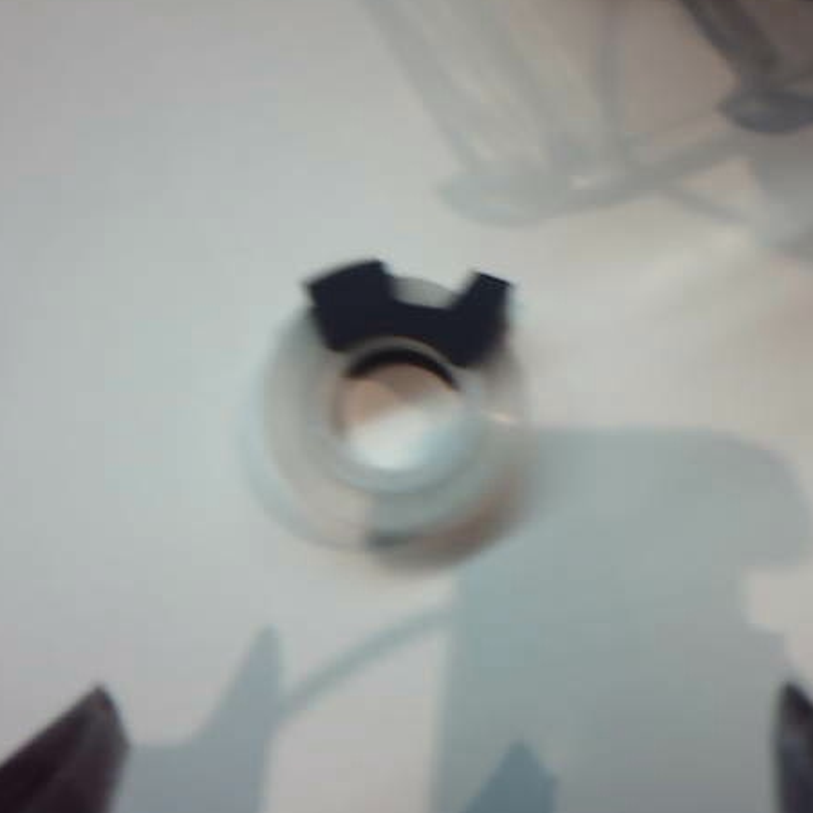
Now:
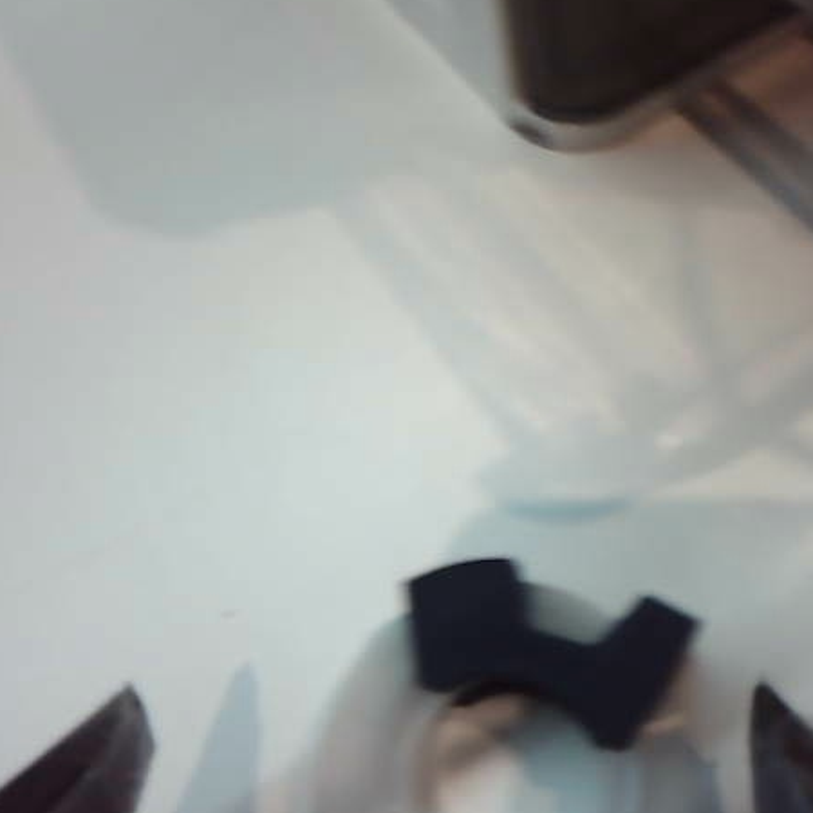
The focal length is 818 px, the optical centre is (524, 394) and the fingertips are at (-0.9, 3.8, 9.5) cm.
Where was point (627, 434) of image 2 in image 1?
[551, 172]
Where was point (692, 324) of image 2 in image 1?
[612, 101]
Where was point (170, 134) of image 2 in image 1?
out of view
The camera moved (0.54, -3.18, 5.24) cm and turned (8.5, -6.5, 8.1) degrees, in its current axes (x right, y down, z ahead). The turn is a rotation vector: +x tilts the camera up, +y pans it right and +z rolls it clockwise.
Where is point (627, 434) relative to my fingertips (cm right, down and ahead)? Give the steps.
Same point in image 1: (551, 172)
Lens distortion: small
Corrected for the turn = (551, 172) rotated by (-8.5, 6.5, -8.1) degrees = (620, 289)
Parallax in y = 289 - 434 = -145 px
Pixels from centre = 289 - 394 = -105 px
Depth = (focal length * move down - pixels from centre * move ahead) / parallax = (818 * (-3.18) - (-105) * 5.24) / (-145) = (-2601.24 - (-550.2)) / (-145) = -2051.04 / (-145) = 14.1 cm
Right of the camera = (x - centre x) * depth / focal length = (627 - 524) * 14.1 / 818 = 1.8 cm
Down from the camera = (y - centre y) * depth / focal length = (434 - 394) * 14.1 / 818 = 0.7 cm
From the fingertips = (right, down, depth) - fingertips = (1.8, 0.7, 14.1) - (-0.9, 3.8, 9.5) = (2.7, -3.1, 4.6) cm
Is that point where the fingertips would close? no
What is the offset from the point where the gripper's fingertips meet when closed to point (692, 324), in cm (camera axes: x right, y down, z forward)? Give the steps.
Same point in image 1: (612, 101)
Lens distortion: small
Corrected for the turn = (612, 101) rotated by (-8.5, 6.5, -8.1) degrees = (669, 213)
Parallax in y = 213 - 324 = -111 px
Pixels from centre = 213 - 394 = -181 px
Depth = (focal length * move down - pixels from centre * move ahead) / parallax = (818 * (-3.18) - (-181) * 5.24) / (-111) = (-2601.24 - (-948.44)) / (-111) = -1652.8 / (-111) = 14.9 cm
Right of the camera = (x - centre x) * depth / focal length = (692 - 524) * 14.9 / 818 = 3.1 cm
Down from the camera = (y - centre y) * depth / focal length = (324 - 394) * 14.9 / 818 = -1.3 cm
From the fingertips = (right, down, depth) - fingertips = (3.1, -1.3, 14.9) - (-0.9, 3.8, 9.5) = (4.0, -5.1, 5.4) cm
Is that point where the fingertips would close? no
